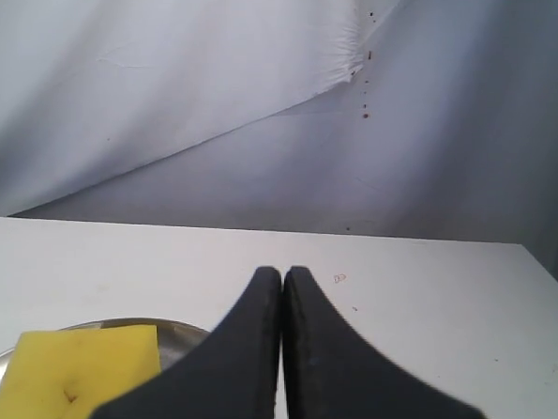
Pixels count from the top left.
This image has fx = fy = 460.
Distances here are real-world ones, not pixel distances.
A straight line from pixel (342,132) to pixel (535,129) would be 0.35 m long.
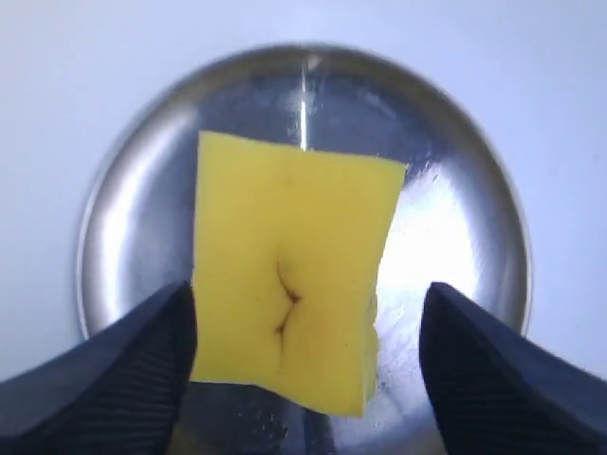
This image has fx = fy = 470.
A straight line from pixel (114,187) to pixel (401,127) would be 0.19 m long.
